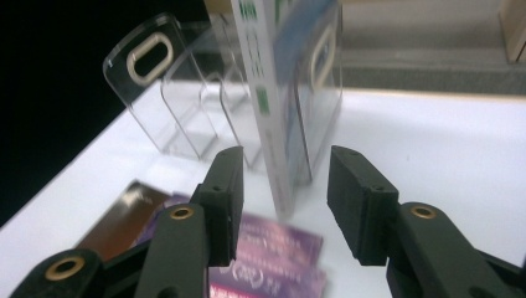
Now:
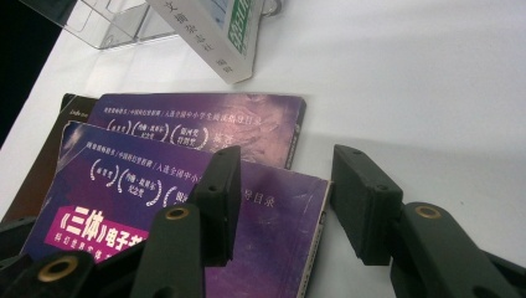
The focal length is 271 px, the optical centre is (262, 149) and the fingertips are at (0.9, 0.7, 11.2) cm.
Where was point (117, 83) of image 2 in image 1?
[179, 185]
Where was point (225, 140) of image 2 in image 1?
[277, 250]
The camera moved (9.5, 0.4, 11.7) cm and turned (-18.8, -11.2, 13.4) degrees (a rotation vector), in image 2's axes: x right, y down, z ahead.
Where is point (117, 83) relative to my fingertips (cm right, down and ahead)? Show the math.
Same point in image 1: (179, 185)
Lens distortion: small
Without the rotation = (179, 185) rotated by (18.8, 11.2, -13.4) degrees = (234, 108)
Shift in x = 234 - 117 = 117 px
Pixels from centre = 234 - 262 = -28 px
Depth = (focal length × move right - pixels from centre × move ahead) / shift = (271 × 9.5 - (-28) × 11.7) / 117 = (2574.5 - (-327.6)) / 117 = 2902.1 / 117 = 24.8 cm
Right of the camera = (x - centre x) × depth / focal length = (117 - 262) × 24.8 / 271 = -13.3 cm
Down from the camera = (y - centre y) × depth / focal length = (83 - 149) × 24.8 / 271 = -6.0 cm
Offset = (right, down, depth) - fingertips = (-13.3, -6.0, 24.8) - (0.9, 0.7, 11.2) = (-14.2, -6.7, 13.6) cm
Would closing now pinch that exact spot? no
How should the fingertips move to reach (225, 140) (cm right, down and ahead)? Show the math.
Same point in image 1: (277, 250)
Lens distortion: small
Without the rotation = (277, 250) rotated by (18.8, 11.2, -13.4) degrees = (341, 147)
Shift in x = 341 - 225 = 116 px
Pixels from centre = 341 - 262 = 79 px
Depth = (focal length × move right - pixels from centre × move ahead) / shift = (271 × 9.5 - 79 × 11.7) / 116 = (2574.5 - 924.3) / 116 = 1650.2 / 116 = 14.2 cm
Right of the camera = (x - centre x) × depth / focal length = (225 - 262) × 14.2 / 271 = -1.9 cm
Down from the camera = (y - centre y) × depth / focal length = (140 - 149) × 14.2 / 271 = -0.5 cm
Offset = (right, down, depth) - fingertips = (-1.9, -0.5, 14.2) - (0.9, 0.7, 11.2) = (-2.8, -1.2, 3.0) cm
Would closing now pinch that exact spot? no
